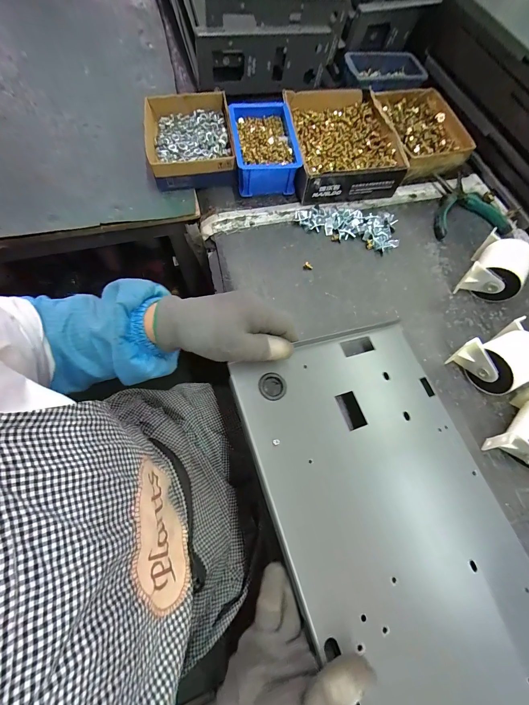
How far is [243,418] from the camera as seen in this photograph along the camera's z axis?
1.010 feet

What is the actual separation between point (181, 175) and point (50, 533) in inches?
17.83

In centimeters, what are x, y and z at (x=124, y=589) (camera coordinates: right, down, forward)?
(-9.6, 16.2, 19.6)

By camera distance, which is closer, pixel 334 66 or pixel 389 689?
pixel 389 689

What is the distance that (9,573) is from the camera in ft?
0.467

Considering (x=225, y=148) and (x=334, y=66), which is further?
(x=334, y=66)

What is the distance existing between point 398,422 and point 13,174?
2.249ft

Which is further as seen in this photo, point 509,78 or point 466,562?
point 509,78

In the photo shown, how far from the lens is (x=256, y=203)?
45.5 centimetres

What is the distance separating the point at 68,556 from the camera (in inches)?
6.54

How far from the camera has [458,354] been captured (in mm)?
361

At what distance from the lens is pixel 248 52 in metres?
0.480

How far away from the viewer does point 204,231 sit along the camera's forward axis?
440 mm

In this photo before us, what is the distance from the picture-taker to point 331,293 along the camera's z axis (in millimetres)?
412

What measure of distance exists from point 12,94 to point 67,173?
0.829 feet

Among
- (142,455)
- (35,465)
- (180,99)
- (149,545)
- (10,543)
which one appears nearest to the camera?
(10,543)

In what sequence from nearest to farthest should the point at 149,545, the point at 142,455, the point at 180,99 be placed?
the point at 149,545 < the point at 142,455 < the point at 180,99

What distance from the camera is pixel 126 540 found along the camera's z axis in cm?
20.1

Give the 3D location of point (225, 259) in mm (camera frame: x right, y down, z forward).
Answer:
(-56, -134, 413)

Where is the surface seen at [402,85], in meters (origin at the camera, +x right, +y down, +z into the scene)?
(0.270, -0.525, 0.564)

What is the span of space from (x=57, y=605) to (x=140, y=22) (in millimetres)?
854

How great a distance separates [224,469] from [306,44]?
0.750m

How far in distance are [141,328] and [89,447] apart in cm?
11.3
